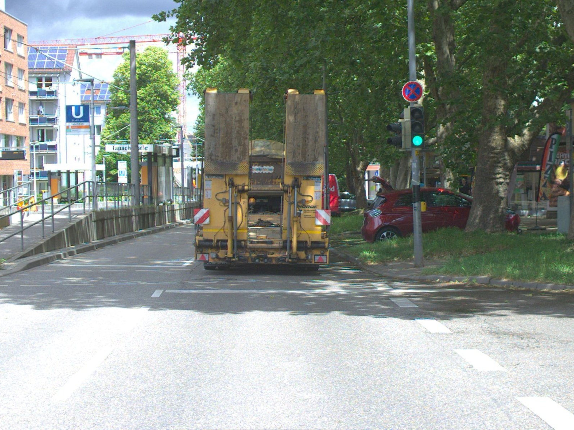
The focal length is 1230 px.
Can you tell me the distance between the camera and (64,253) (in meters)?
28.5

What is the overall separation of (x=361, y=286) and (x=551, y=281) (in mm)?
3084

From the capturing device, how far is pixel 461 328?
1413 centimetres

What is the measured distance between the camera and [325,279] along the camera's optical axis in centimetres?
2218

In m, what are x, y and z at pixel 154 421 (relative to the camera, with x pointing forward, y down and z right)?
(8.19, 1.37, -0.89)

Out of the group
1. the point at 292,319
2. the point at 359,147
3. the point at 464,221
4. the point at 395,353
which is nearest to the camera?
the point at 395,353

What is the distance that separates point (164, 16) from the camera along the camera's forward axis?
29.6 meters

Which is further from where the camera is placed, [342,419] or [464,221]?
[464,221]

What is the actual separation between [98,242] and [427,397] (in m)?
25.7

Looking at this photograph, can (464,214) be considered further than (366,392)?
Yes

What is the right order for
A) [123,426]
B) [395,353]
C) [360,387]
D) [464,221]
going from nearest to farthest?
[123,426] → [360,387] → [395,353] → [464,221]

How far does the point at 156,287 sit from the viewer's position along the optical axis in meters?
19.8

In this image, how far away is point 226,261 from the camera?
22.9 m

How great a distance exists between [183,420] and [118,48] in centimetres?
3999

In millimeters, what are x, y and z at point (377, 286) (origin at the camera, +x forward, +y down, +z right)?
(20277, 1179, 1488)

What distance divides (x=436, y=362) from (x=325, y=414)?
2.92m

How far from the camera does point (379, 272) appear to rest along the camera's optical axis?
972 inches

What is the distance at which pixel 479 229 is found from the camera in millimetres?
28447

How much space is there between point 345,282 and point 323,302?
397cm

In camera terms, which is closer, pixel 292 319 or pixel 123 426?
pixel 123 426

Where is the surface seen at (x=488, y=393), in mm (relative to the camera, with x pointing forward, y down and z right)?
(9421, 1361, 1539)

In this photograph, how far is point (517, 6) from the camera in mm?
26334

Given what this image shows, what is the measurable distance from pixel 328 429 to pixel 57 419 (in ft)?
6.11
